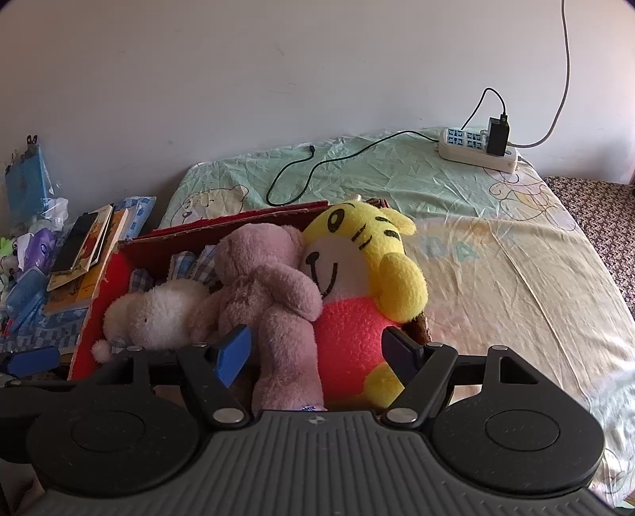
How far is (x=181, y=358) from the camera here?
82 millimetres

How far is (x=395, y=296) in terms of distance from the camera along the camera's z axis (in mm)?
182

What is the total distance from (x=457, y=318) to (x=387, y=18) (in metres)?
0.549

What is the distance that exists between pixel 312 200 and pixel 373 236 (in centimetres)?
30.4

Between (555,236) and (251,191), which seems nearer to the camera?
(555,236)

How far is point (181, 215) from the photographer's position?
1.671ft

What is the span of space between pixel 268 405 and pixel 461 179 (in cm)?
49.9

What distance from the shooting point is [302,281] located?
7.09 inches

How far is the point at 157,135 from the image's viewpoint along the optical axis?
22.45 inches

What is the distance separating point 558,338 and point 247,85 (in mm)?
679

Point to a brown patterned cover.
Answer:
[603, 210]

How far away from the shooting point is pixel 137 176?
63.7 cm

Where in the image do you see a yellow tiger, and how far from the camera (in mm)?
[357, 254], 200 mm

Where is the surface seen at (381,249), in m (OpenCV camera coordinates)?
(0.042, -0.007, 0.195)

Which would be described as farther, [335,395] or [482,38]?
[482,38]

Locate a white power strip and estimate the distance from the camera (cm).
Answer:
(472, 151), 49.0 cm

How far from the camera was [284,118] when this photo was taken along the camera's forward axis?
1.919 ft

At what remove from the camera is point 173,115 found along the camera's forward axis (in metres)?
0.543

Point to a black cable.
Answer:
(312, 149)

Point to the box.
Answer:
[237, 220]

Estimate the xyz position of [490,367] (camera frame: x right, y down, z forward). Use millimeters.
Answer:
(48, 31, 70)

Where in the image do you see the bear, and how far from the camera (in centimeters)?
(270, 286), 18.5 centimeters

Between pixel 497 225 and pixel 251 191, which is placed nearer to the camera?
pixel 497 225
